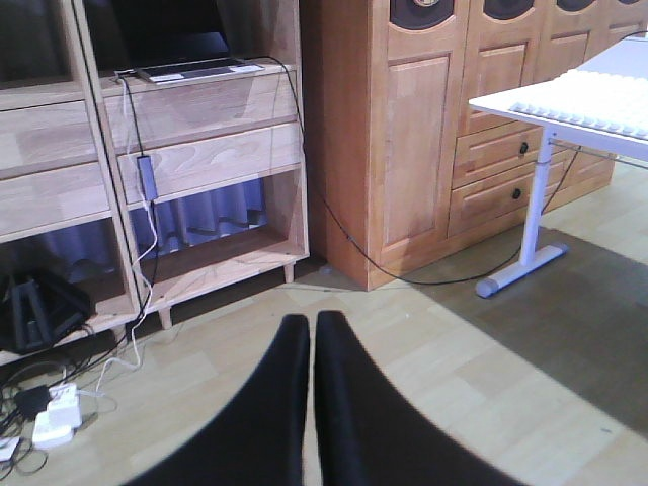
Tell me the distance from the viewpoint to the point at column 589, row 372.
Answer: About 138 centimetres from the camera.
Report the point-to-point distance between the point at column 537, row 452 and the point at column 355, row 55.
Answer: Somewhere around 111 centimetres.
I'd like the distance from the camera to the point at column 60, row 162.
Answer: Somewhere near 122 centimetres.
Judging by depth only, is the point at column 537, row 452 nearer to the viewer than the point at column 295, row 73?
Answer: Yes.
distance camera the point at column 287, row 113
Answer: 151 centimetres.
Give me the depth of the point at column 613, row 76.
Answer: The point at column 613, row 76 sits about 136 centimetres away.
Guess how far the point at column 355, row 55 is from the lens.
Answer: It's about 144 centimetres away.
